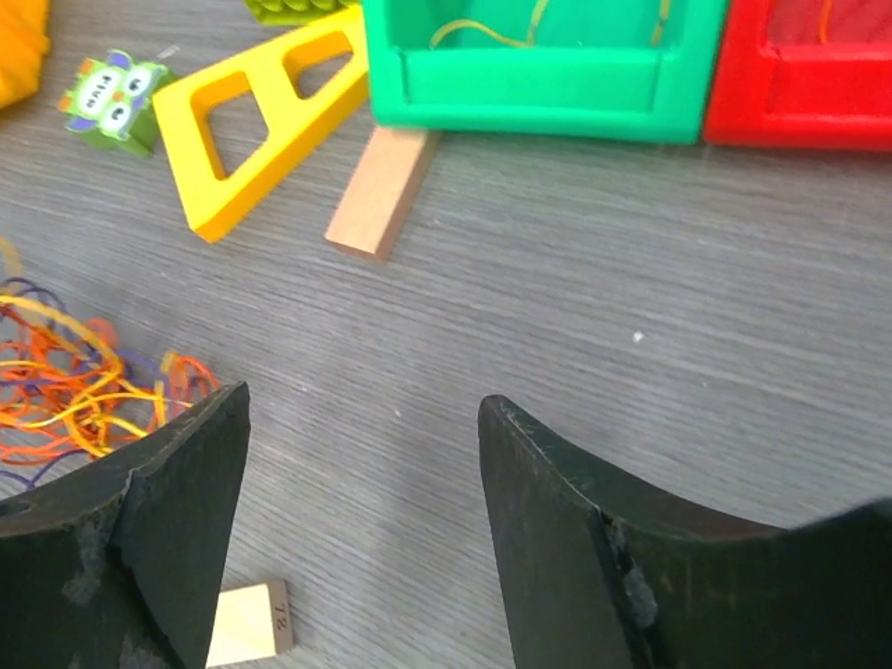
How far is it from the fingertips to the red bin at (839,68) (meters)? 0.165 m
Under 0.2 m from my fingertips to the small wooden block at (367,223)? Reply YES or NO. YES
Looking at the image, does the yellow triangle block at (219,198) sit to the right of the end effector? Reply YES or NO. NO
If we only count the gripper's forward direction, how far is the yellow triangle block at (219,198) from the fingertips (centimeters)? 14.6 cm
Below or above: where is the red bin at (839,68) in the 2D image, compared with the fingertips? above
